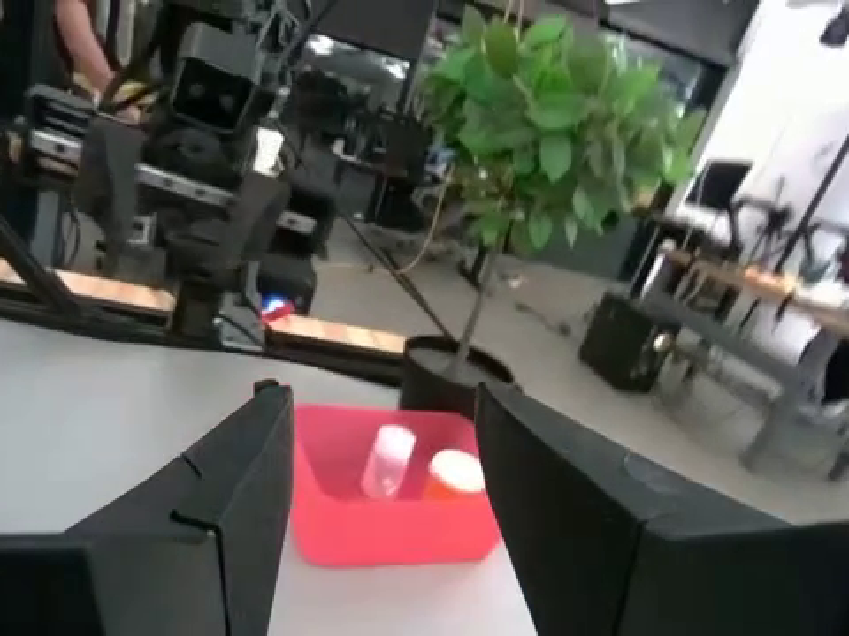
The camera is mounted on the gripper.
Name the object, the pink-red bin at (x=356, y=530) or the bottle at (x=391, y=451), that is closer to the gripper's fingertips.
=> The pink-red bin
Answer with one object name: which is farther from the gripper's fingertips, the white cap at (x=455, y=467) or the plant pot at (x=435, y=391)?
=> The plant pot
